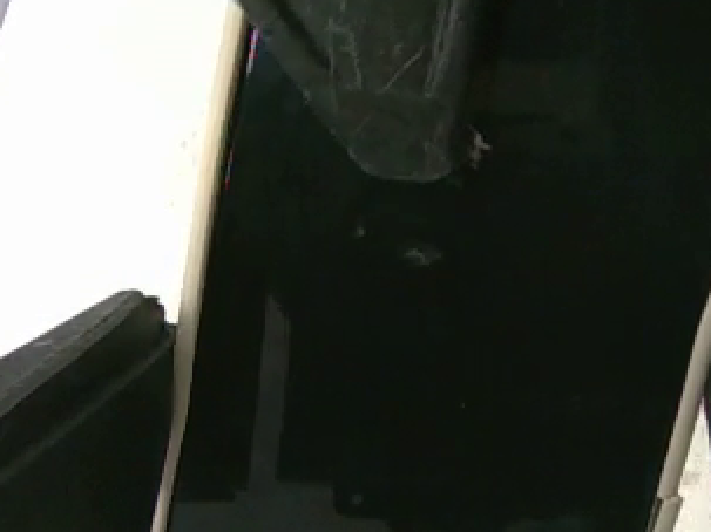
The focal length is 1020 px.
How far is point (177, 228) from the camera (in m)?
0.487
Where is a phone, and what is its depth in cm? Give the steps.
Position in the image: (449, 333)
Endpoints: (191, 281), (706, 362)
Apparent size = √((706 - 191)² + (362 - 281)²) = 521 px
True size ≈ 7.1 cm
Distance from the camera = focal length · true size / apparent size = 1020 · 7.1 / 521 = 13.9 cm
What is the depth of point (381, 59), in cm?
12.2
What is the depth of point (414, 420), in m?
0.142
